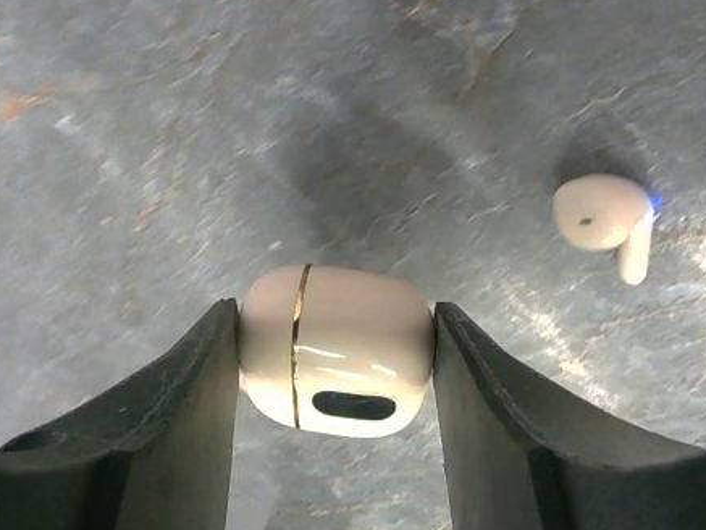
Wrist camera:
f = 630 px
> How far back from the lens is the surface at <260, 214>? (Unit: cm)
~17.6 centimeters
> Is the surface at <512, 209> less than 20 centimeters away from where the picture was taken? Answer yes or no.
Yes
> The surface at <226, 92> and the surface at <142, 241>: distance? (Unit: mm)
~78 millimeters
